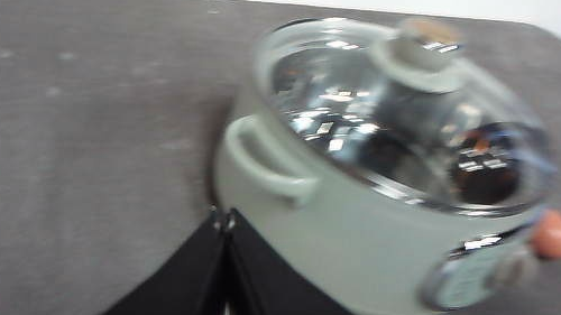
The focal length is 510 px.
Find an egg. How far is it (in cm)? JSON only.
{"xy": [555, 235], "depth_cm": 48.0}
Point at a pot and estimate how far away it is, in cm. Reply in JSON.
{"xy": [329, 240], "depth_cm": 33.4}
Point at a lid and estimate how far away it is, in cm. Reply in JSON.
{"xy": [385, 123], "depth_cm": 50.4}
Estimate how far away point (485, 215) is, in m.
0.310
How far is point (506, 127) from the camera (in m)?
0.434
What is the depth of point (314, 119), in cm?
49.4
